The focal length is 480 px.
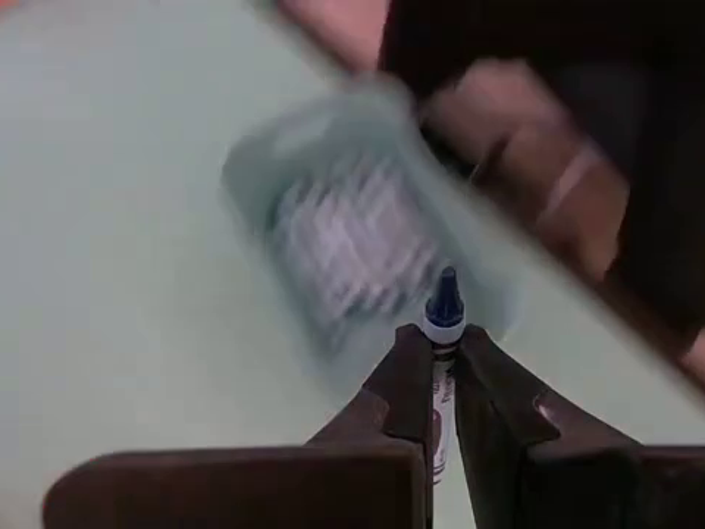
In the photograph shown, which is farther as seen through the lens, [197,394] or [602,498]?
[197,394]

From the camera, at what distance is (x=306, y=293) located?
281 millimetres

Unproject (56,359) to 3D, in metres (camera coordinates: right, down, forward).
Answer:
(-0.166, 0.054, 0.283)

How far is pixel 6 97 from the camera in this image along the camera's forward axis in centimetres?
32.5

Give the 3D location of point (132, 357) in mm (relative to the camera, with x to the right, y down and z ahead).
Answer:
(-123, 53, 281)

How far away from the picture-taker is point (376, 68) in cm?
31.7

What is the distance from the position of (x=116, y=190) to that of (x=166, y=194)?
0.031 metres

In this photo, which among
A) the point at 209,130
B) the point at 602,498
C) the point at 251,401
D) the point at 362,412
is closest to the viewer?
the point at 602,498

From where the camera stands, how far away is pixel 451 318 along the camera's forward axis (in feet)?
0.318

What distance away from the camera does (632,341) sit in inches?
10.31

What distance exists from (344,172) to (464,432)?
223mm

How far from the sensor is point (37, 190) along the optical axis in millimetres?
308

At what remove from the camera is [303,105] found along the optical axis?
0.312 meters

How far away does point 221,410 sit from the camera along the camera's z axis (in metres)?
0.271

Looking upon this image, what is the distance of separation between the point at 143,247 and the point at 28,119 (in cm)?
11.7

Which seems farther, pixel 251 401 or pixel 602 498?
pixel 251 401

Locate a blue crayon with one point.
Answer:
[442, 318]

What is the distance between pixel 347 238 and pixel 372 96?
0.079 metres
